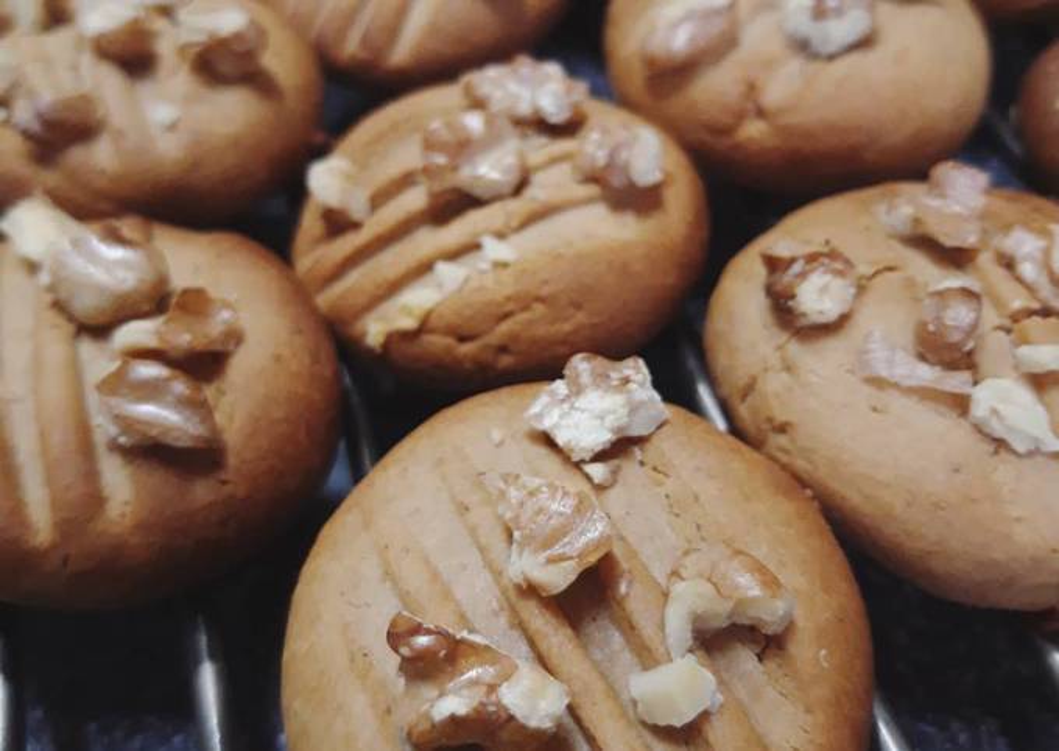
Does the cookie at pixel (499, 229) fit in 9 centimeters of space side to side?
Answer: yes
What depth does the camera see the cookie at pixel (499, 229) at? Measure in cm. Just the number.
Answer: 19.4
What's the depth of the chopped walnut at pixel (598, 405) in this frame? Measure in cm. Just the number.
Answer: 17.4
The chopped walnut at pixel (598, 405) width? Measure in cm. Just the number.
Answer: 1.0
